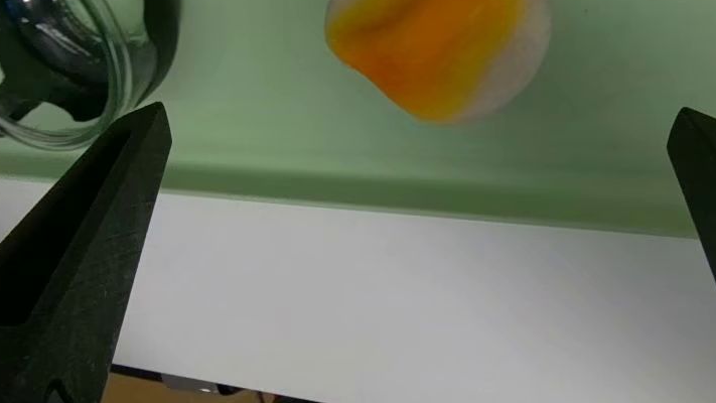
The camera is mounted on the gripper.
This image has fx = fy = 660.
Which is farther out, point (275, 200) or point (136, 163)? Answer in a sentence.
Of the two, point (275, 200) and point (136, 163), the farther is point (275, 200).
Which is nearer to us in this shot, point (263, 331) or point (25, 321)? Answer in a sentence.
Looking at point (263, 331) and point (25, 321), the camera sits closer to point (25, 321).
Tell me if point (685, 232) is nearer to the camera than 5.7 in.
No
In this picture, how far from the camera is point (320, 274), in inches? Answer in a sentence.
Seen from the camera, point (320, 274) lies at a depth of 11.6 in.
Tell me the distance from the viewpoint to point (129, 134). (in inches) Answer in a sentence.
The distance between the camera and point (129, 134) comes out to 4.2 in.
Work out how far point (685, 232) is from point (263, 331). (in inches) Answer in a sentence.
A string stretched from point (685, 232) to point (263, 331) would measure 7.9 in.
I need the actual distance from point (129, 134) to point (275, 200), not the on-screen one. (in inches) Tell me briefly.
As the crow flies, point (129, 134) to point (275, 200) is 6.3 in.
